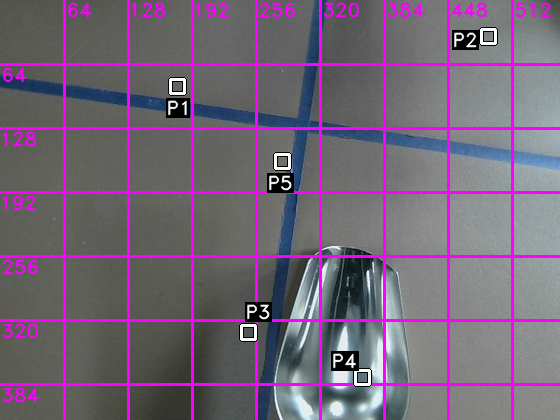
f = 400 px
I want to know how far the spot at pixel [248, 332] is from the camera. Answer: approximately 12.8 inches
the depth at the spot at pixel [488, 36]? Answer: approximately 13.3 inches
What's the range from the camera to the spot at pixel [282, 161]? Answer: approximately 12.9 inches
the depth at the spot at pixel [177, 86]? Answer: approximately 12.8 inches
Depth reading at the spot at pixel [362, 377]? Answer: approximately 12.3 inches
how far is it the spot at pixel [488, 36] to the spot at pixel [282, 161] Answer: approximately 8.0 inches
